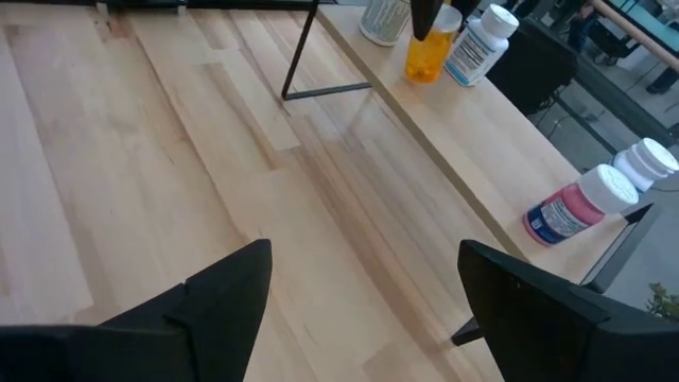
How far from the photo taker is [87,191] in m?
0.334

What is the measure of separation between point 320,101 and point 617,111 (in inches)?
90.48

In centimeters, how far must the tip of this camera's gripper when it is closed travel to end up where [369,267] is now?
30.5

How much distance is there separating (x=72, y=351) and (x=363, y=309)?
35.9cm

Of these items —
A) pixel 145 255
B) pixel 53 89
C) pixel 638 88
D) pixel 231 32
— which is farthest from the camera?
pixel 638 88

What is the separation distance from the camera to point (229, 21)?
22.64 inches

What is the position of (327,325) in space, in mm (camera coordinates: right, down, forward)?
(-9, 134, 348)

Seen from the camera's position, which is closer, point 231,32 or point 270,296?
point 270,296

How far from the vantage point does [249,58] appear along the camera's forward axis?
21.25 inches

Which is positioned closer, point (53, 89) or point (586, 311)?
point (586, 311)

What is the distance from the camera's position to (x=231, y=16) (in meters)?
0.586

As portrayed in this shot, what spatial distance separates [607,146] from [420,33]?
113.15 inches

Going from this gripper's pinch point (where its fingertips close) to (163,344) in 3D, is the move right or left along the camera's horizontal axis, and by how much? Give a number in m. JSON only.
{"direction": "left", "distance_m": 0.036}

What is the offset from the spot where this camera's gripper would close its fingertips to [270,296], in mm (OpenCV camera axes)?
(-77, 85, 234)

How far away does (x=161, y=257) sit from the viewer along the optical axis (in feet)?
1.067

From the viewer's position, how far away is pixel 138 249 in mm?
321

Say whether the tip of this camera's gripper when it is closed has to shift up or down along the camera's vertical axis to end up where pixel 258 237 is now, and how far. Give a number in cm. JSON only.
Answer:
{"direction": "down", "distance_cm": 3.0}

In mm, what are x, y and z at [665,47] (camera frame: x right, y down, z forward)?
(1751, -775, 1815)

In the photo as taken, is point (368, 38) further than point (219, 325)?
Yes

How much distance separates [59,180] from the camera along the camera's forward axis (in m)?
0.329

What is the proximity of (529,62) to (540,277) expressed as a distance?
7.999ft

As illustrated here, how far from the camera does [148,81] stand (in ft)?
1.442

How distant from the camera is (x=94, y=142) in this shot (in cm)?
36.5

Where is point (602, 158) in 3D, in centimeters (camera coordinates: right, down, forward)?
(193.4, -25.0, 247.5)

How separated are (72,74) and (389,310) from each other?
1.511ft

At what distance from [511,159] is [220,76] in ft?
1.314

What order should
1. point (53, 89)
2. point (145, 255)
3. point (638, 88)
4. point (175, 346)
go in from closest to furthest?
point (175, 346) → point (145, 255) → point (53, 89) → point (638, 88)
